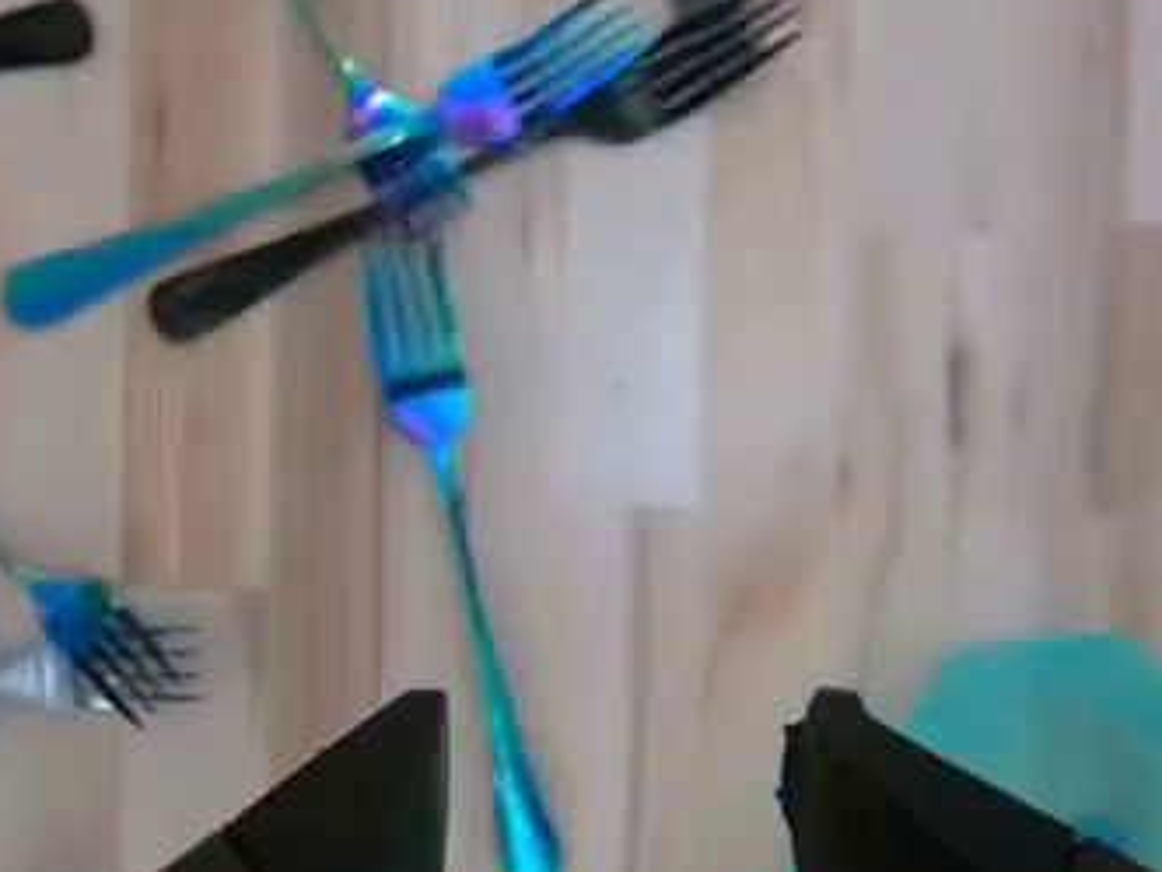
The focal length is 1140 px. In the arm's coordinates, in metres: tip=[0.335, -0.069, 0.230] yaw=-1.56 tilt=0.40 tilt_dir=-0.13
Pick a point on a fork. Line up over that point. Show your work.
Fork: pixel (404, 264)
Where the gripper would land: (487, 633)
Gap right in the image ≈ -0.026 m
Gap up in the image ≈ 0.111 m
Image right, in the arm's axes = (cos(yaw), sin(yaw)) = (cos(-1.56), sin(-1.56)) = (0.011, -1.000)
Image up, in the arm's axes = (-sin(yaw), cos(yaw)) = (1.000, 0.011)
Move = gap right × image right + gap up × image up = -0.026 × (0.011, -1.000) + 0.111 × (1.000, 0.011) = (0.111, 0.027) m
Target = tip + move = (0.335, -0.069) + (0.111, 0.027) = (0.446, -0.042) m
Distance to move = √(0.111² + 0.027²) = 0.114 m
Lined up before the move (within 0.02 m)? 0.114 ≥ 0.02, so no
